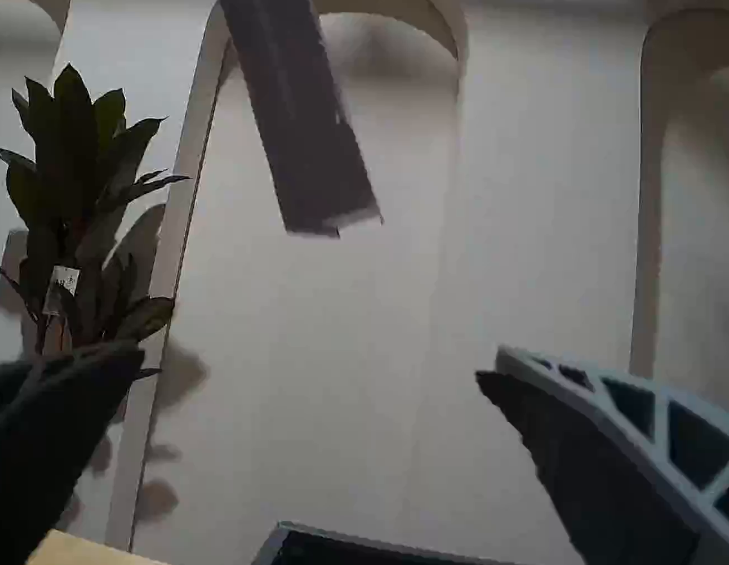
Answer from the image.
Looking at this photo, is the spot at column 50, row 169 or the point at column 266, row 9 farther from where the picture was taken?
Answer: The spot at column 50, row 169
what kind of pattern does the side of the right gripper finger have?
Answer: it has a ribbed frame with dark gaps between light grey struts.
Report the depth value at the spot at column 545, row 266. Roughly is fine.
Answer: About 1.4 metres
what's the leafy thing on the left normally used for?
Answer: it's a plant, normally used to decorate a room.
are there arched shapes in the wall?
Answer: yes, the wall has arched recesses in it.
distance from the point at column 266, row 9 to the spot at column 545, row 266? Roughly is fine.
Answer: About 1.4 metres
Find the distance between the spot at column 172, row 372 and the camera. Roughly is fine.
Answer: About 1.7 metres
